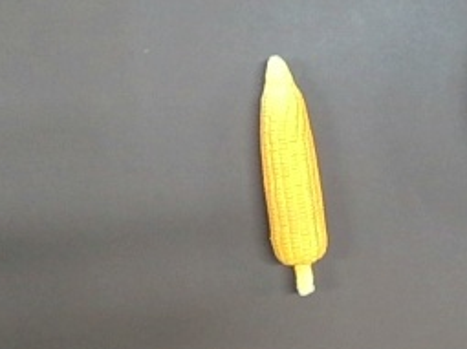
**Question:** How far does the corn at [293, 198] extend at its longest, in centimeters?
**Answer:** 20.8 cm

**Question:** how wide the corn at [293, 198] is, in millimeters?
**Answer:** 45 mm

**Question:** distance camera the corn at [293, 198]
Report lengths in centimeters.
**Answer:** 60.1 cm

